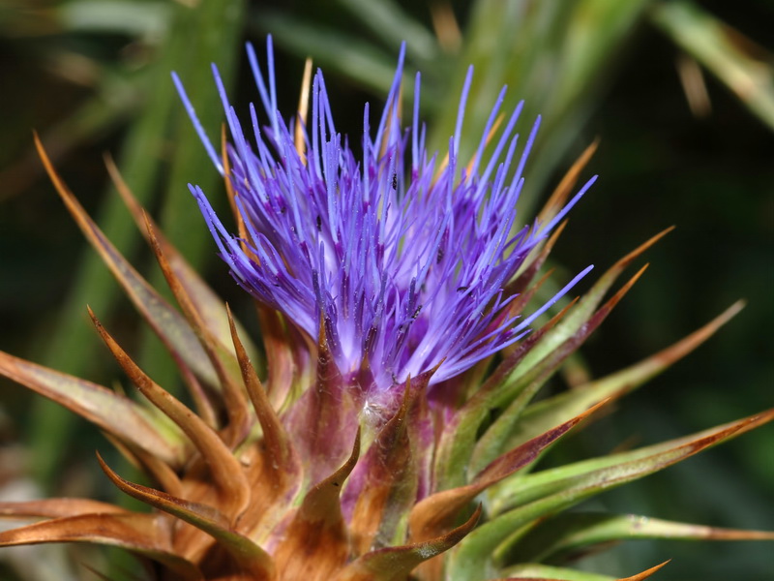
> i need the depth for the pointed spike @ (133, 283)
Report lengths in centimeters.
It's about 12 cm away.
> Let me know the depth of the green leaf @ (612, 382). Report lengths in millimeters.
Close to 128 mm.
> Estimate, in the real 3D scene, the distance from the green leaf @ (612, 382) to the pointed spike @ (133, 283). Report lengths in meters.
Best guess: 0.04 m.
